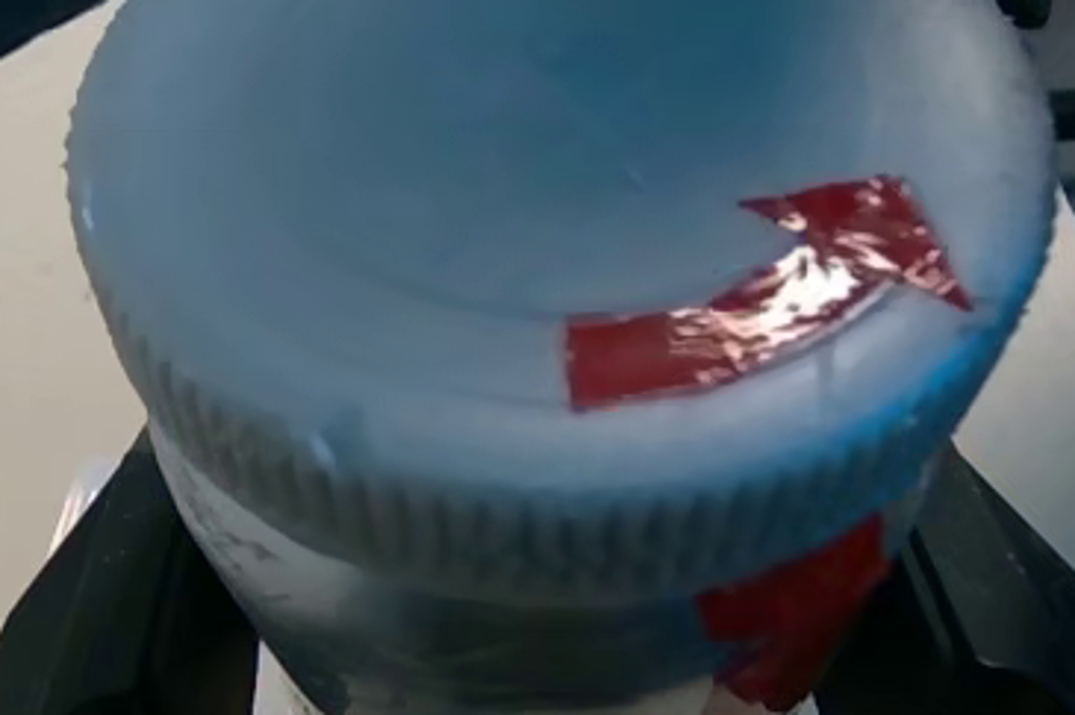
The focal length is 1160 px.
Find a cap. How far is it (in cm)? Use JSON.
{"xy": [564, 189], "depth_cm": 6.5}
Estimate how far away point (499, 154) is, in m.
0.066
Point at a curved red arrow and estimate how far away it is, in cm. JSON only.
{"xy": [864, 239], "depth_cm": 6.2}
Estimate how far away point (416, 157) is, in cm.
6.6
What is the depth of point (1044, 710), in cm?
7.5
